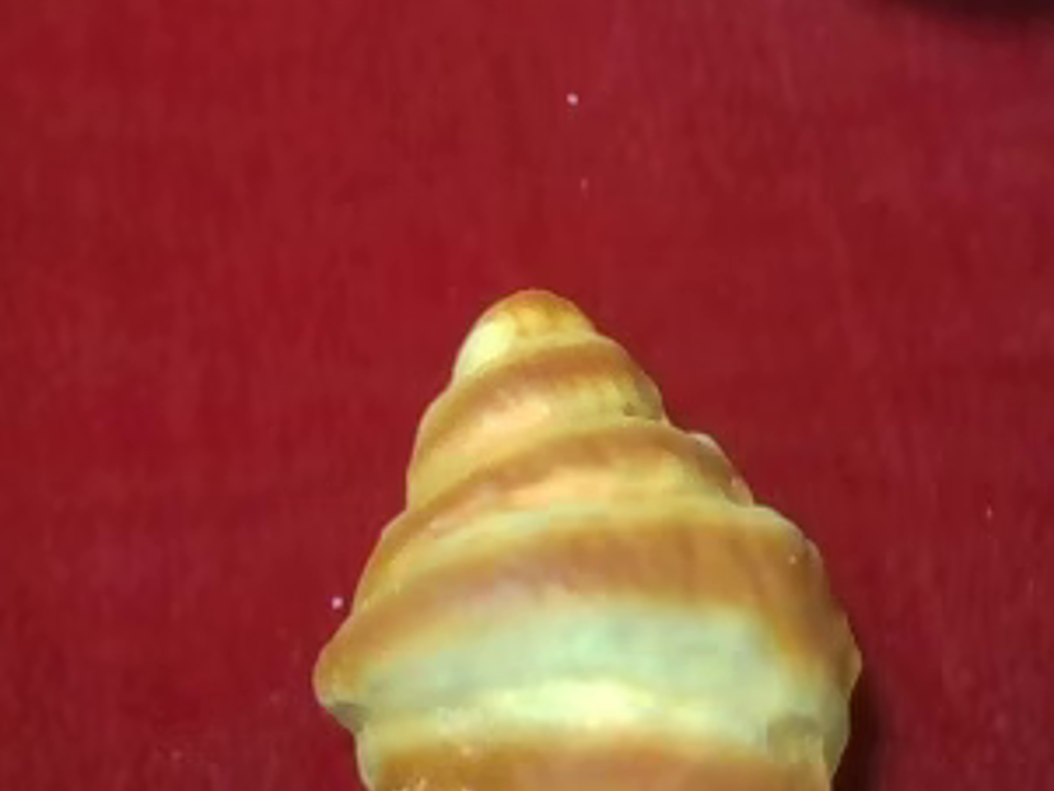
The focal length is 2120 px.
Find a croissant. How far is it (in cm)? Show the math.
Position in the image: (586, 670)
Edge pixels: (348, 616), (851, 684)
Apparent size = sqrt((851 - 348)^2 + (684 - 616)^2) = 508 px
Actual size ≈ 8.1 cm
Depth = focal length * actual size / apparent size = 2120 * 8.1 / 508 = 33.8 cm
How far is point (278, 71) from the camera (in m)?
0.440
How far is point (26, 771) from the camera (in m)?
0.364
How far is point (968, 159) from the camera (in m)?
0.432
